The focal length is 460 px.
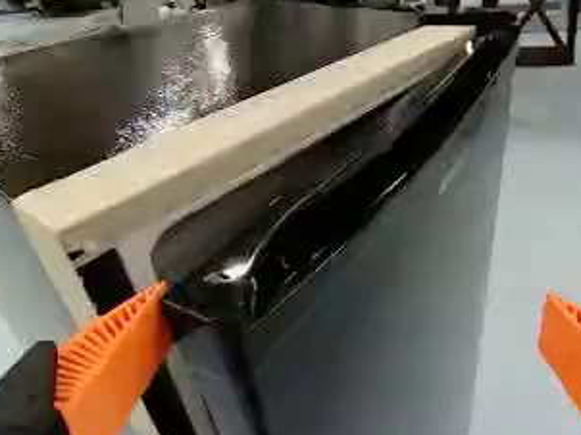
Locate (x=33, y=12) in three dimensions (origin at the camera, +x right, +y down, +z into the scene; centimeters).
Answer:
(-301.0, -245.1, 588.4)

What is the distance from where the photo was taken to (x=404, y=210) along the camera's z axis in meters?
0.309

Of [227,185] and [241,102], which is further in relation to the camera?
[241,102]

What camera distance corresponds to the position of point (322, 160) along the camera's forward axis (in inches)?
11.80

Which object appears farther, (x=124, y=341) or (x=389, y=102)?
(x=389, y=102)

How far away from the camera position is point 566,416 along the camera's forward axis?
891 mm

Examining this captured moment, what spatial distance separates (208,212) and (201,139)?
4.5 cm

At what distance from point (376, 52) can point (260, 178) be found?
190 millimetres

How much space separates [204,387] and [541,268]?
1271mm

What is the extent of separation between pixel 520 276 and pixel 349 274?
3.814 feet

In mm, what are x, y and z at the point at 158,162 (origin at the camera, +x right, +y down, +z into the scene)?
(-69, -30, 262)

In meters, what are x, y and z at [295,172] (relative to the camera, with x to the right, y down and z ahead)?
(0.004, -0.029, 0.293)

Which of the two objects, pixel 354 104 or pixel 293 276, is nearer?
pixel 293 276

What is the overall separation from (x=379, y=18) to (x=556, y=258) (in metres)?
1.076

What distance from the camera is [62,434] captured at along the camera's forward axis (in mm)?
123

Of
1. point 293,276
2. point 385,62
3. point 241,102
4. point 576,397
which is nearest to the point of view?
point 576,397

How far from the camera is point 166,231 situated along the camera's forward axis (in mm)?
259

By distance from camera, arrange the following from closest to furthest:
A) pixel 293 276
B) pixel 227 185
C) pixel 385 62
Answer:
pixel 293 276 → pixel 227 185 → pixel 385 62

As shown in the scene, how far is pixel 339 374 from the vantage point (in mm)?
284

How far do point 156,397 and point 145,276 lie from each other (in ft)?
0.263

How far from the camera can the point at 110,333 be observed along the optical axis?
15.7 centimetres

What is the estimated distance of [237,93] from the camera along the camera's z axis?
0.343 metres

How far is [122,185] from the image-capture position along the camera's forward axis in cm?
24.5
